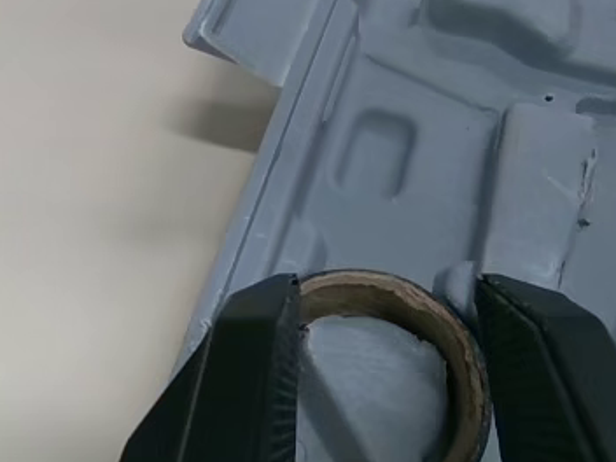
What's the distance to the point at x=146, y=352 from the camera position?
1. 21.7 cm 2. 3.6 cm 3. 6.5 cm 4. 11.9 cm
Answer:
4
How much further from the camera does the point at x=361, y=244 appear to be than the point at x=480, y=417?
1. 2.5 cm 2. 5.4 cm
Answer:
1
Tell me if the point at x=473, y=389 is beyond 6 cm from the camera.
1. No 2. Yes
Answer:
2
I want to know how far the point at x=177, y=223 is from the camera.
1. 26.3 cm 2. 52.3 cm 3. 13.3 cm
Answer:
3
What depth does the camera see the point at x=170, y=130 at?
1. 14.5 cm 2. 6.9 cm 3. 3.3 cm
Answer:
1
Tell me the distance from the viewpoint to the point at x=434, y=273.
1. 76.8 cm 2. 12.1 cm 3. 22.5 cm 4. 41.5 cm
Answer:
2
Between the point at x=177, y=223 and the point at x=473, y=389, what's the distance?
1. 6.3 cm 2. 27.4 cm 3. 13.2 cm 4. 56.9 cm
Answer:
1
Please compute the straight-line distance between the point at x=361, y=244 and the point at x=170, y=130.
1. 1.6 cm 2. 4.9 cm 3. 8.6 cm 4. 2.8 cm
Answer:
2
